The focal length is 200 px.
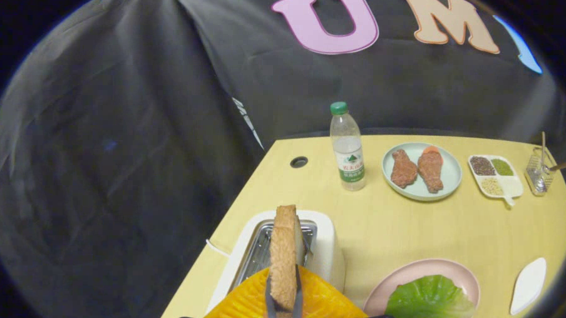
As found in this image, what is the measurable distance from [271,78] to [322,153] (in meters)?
0.353

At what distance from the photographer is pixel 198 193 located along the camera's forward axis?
2.067ft

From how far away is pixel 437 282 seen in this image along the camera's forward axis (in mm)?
185

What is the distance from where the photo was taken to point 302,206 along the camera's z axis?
0.465 metres

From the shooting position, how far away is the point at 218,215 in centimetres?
68.6

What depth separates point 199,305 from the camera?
0.283 meters

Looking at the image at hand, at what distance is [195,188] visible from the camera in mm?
626

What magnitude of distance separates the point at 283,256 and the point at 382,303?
0.250 metres

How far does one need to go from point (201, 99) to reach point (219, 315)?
2.289ft

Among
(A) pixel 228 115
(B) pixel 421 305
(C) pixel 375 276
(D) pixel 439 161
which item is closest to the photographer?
(B) pixel 421 305

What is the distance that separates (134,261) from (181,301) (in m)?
0.249

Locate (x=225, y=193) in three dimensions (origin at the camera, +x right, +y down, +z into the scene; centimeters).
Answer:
(-21.3, 13.9, 72.1)

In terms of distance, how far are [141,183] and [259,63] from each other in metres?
0.581

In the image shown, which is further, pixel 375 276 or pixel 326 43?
pixel 326 43

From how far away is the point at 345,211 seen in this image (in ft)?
1.344

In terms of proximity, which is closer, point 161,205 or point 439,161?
point 439,161

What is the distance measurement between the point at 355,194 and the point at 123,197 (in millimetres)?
610

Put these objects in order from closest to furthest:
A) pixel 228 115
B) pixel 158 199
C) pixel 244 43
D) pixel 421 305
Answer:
pixel 421 305 < pixel 158 199 < pixel 244 43 < pixel 228 115

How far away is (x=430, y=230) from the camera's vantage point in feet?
0.964

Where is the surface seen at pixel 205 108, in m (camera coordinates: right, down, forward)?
(-0.262, -0.204, 0.650)

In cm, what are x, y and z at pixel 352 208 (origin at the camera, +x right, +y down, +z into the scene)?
(15.1, 11.8, 41.1)

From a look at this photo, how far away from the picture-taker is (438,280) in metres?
0.187

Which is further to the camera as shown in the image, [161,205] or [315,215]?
[161,205]
